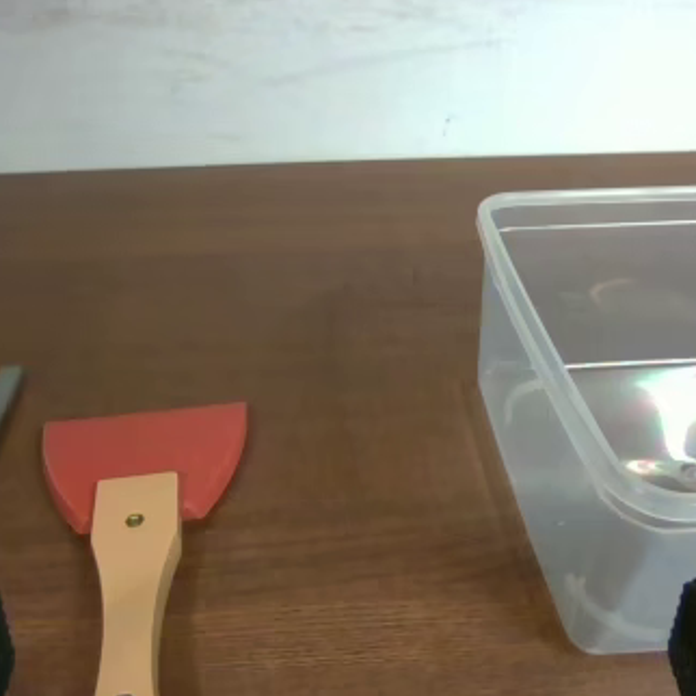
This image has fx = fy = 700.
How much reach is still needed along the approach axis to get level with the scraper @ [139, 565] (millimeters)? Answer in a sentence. The axial distance from the jaws to the scraper @ [139, 565] is 134 mm.
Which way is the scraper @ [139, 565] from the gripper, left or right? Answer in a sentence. For alignment with the scraper @ [139, 565], the direction of travel is left.
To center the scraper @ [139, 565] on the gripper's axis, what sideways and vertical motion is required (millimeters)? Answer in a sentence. The sideways and vertical offset from the gripper's axis to the scraper @ [139, 565] is 78 mm to the left and 109 mm down.
